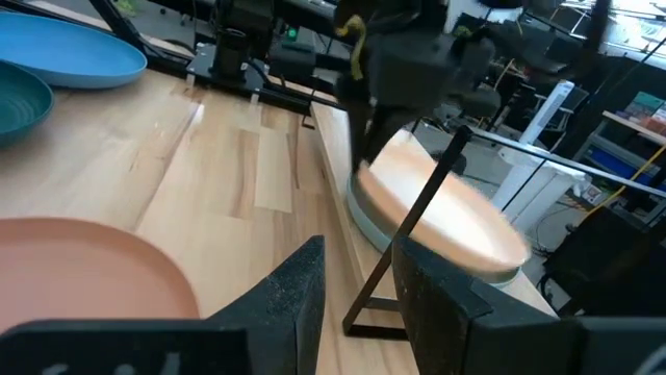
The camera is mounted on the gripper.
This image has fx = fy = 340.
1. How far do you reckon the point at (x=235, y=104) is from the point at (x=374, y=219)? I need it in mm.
364 mm
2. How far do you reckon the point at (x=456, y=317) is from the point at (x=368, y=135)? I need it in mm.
236 mm
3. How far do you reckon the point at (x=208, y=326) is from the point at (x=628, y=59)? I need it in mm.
4543 mm
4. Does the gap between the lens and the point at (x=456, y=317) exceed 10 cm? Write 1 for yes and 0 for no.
0
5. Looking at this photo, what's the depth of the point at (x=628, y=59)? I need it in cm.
327.5 cm
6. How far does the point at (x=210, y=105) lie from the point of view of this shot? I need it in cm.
51.5 cm
